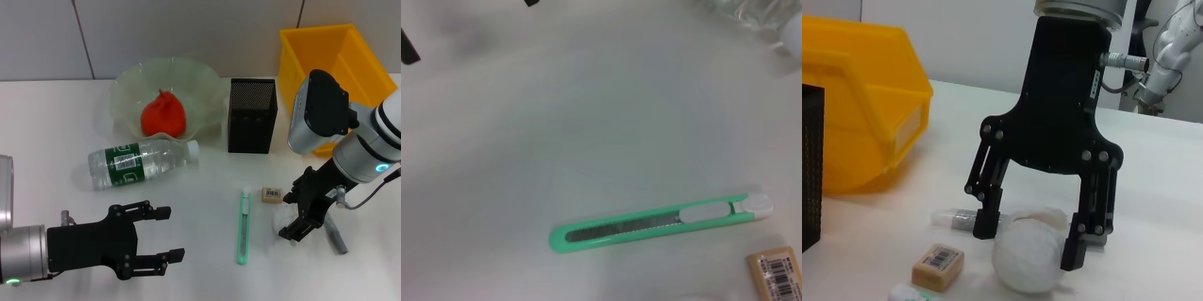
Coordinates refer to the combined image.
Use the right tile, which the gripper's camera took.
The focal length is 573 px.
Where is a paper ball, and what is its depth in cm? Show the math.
Location: (1028, 260)
Edges: (993, 245), (1061, 253)
Size in the image = sqrt((1061 - 993)**2 + (253 - 245)**2) = 68 px
Real size ~ 4.2 cm
Distance from the camera = focal length * real size / size in the image = 573 * 4.2 / 68 = 35.4 cm
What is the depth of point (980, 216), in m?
0.381
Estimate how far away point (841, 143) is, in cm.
45.2
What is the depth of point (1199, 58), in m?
2.648
